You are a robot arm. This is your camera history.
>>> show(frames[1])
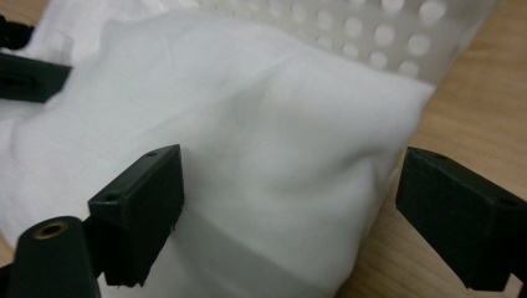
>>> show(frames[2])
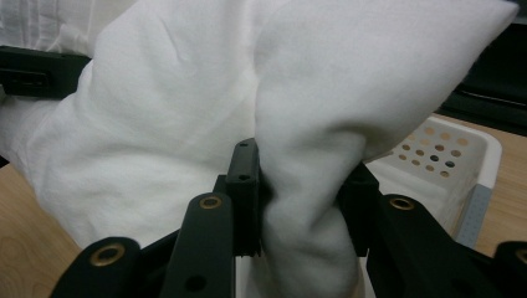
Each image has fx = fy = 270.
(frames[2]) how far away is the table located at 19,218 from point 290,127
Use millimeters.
approximately 421 mm
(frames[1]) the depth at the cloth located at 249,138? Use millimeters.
approximately 102 mm
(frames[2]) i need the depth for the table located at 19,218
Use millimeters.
approximately 337 mm
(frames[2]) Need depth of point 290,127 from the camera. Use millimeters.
approximately 72 mm
